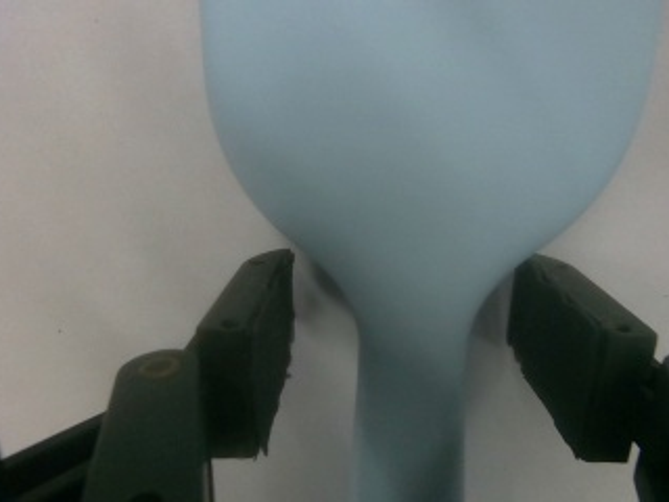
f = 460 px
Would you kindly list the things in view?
A blue utensil-like object, two dark gripper fingers, a pale surface
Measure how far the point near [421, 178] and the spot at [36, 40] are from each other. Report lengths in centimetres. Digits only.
10.6
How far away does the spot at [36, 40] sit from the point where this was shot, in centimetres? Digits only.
11.2
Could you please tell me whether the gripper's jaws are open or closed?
Open
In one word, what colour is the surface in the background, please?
White
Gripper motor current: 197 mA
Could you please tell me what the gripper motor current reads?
197 mA
